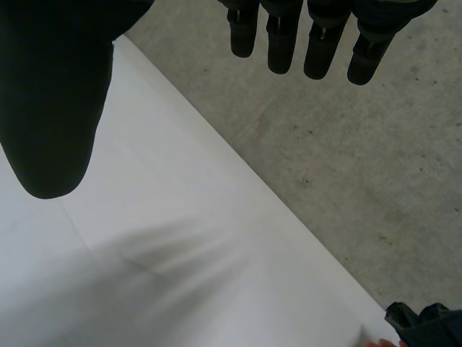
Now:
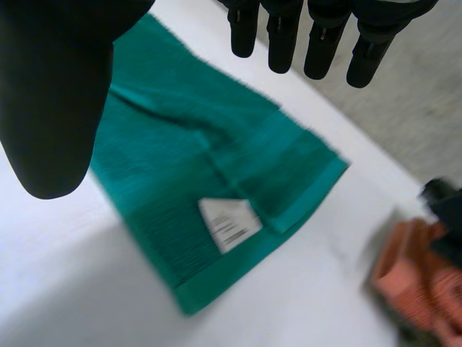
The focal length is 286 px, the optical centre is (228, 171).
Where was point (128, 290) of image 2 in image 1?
out of view
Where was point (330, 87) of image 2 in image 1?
[300, 205]
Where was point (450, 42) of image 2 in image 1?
[392, 184]
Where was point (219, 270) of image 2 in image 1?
out of view
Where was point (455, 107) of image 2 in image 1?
[401, 236]
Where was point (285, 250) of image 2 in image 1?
out of view
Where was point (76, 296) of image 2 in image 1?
out of view
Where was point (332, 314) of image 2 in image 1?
out of view
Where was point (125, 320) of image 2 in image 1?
out of view
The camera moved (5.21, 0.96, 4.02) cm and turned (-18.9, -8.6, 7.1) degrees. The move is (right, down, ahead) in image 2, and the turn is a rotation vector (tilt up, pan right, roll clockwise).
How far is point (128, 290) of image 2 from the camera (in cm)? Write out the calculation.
In image 1: out of view, so can't triangulate
Estimated depth: about 16.4 cm
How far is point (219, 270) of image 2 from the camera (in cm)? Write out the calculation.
In image 1: out of view, so can't triangulate
Estimated depth: about 20.2 cm
